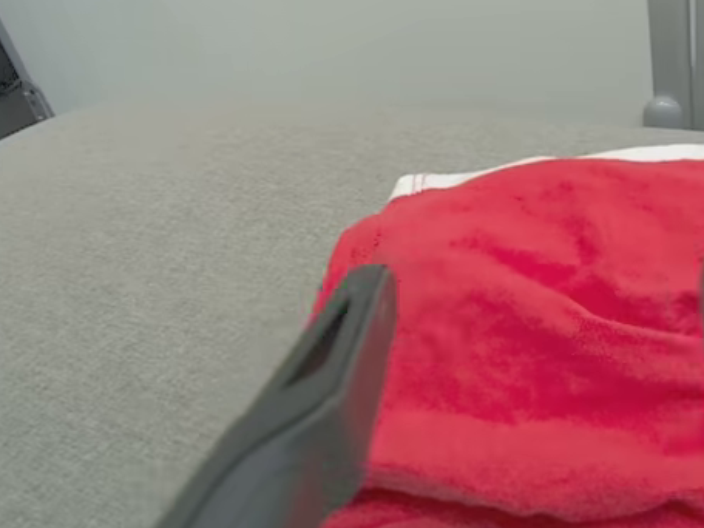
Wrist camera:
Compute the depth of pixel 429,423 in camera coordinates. 8.1in.
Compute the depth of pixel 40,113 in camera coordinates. 53.8in.
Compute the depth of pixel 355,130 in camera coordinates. 19.3in.
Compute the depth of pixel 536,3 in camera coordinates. 28.6in.
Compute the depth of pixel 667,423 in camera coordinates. 7.2in.
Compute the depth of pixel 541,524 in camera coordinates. 7.2in.
